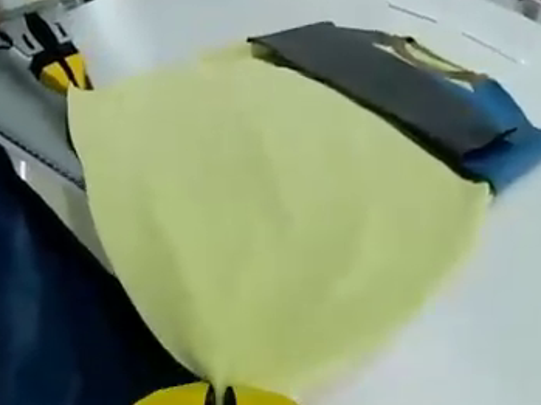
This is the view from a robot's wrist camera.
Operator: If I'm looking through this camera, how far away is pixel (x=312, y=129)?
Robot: about 0.232 m
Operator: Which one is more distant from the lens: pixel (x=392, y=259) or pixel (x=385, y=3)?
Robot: pixel (x=385, y=3)
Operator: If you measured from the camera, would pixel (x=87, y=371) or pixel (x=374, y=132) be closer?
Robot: pixel (x=87, y=371)
